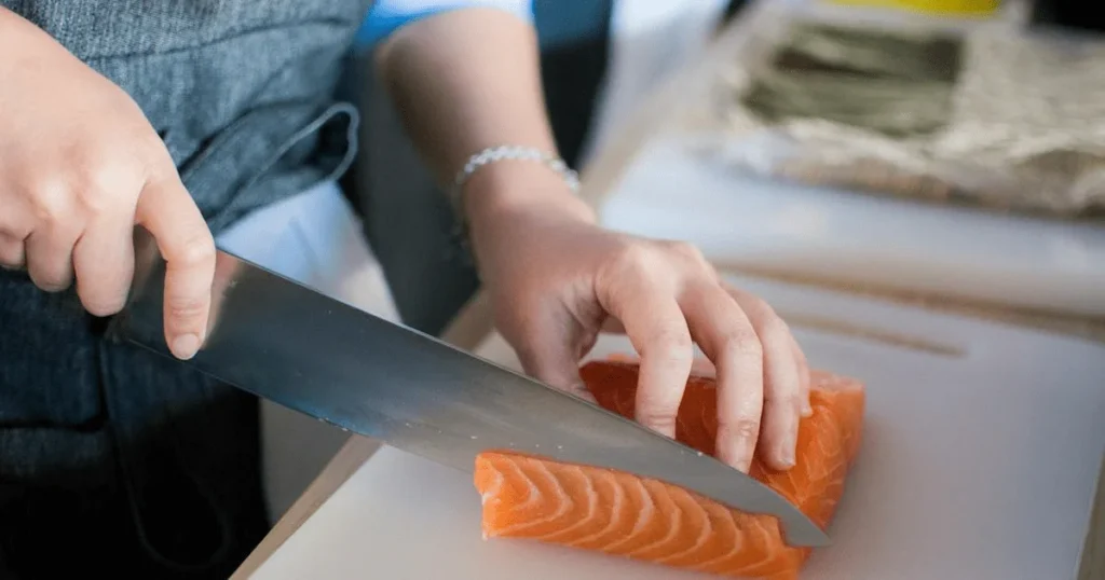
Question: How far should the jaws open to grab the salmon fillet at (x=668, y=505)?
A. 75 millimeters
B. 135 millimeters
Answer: A. 75 millimeters

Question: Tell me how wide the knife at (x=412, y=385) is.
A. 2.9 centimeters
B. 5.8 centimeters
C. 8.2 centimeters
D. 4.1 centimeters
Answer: D. 4.1 centimeters

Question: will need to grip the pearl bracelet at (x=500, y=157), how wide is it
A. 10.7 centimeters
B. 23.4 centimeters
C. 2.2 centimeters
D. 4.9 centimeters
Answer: D. 4.9 centimeters

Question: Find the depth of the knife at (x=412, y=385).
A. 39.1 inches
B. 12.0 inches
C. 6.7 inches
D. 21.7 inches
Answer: D. 21.7 inches

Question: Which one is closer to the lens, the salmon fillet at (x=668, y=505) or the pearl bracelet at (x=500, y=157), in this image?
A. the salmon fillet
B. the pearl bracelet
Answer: A. the salmon fillet

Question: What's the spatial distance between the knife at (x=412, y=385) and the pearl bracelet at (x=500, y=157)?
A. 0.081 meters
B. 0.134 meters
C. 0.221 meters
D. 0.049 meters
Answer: B. 0.134 meters

